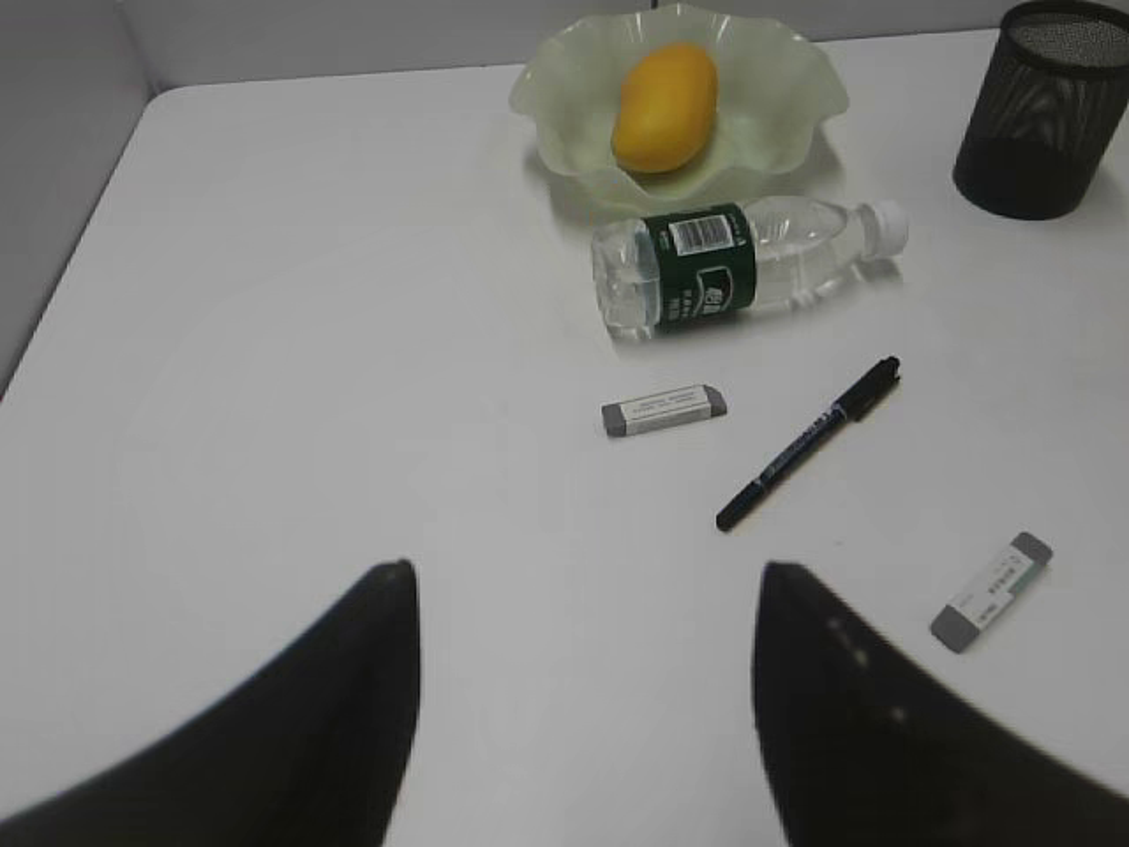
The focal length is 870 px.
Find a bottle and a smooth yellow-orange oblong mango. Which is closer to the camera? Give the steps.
Bottle: at (773, 251), depth ≈ 47.1 cm
Smooth yellow-orange oblong mango: at (667, 96), depth ≈ 55.7 cm
Depths: 47.1 < 55.7
Answer: bottle
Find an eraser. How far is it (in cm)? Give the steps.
Position in the image: (688, 404)
Edges: (603, 422), (722, 397)
Size in the image = √((722 - 603)² + (422 - 397)²) = 122 px
True size ≈ 6.4 cm
Distance from the camera = focal length · true size / size in the image = 870 · 6.4 / 122 = 45.6 cm
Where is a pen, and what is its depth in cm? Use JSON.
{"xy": [879, 378], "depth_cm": 44.7}
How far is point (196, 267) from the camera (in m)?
0.546
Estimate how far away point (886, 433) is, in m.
0.437
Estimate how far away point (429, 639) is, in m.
0.376
